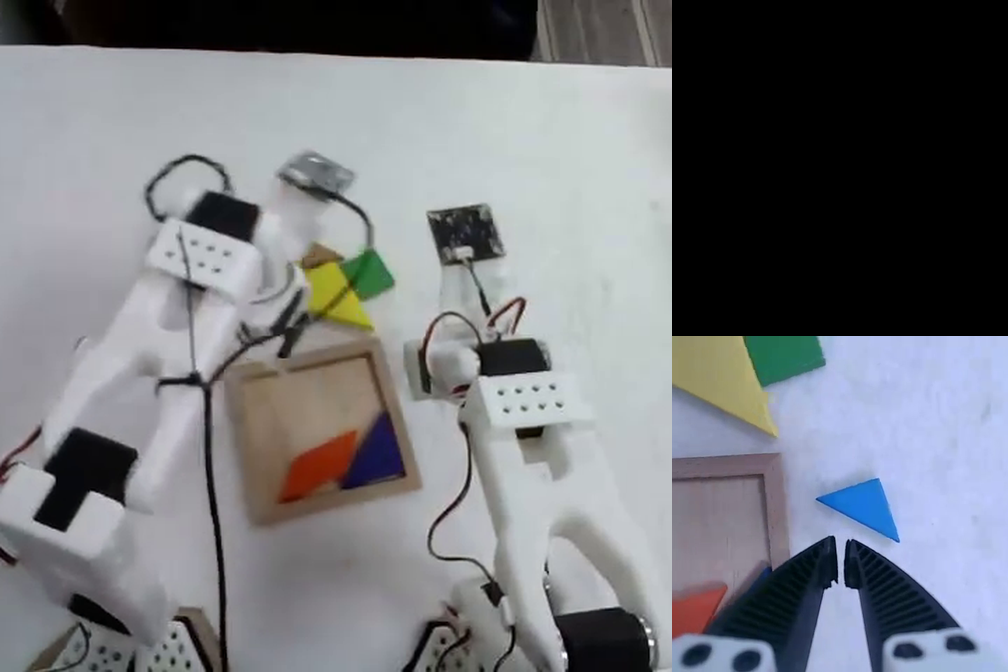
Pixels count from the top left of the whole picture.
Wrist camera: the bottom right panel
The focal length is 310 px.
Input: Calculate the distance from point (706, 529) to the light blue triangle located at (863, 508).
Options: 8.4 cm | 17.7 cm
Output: 8.4 cm
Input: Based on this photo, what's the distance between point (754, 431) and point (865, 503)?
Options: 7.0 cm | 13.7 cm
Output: 7.0 cm
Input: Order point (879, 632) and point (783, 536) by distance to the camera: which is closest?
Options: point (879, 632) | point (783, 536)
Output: point (879, 632)
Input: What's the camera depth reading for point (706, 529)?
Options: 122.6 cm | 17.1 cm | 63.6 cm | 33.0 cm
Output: 17.1 cm
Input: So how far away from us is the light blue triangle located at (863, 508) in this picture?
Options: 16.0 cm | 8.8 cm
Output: 16.0 cm
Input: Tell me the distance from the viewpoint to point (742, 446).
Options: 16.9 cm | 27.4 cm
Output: 16.9 cm
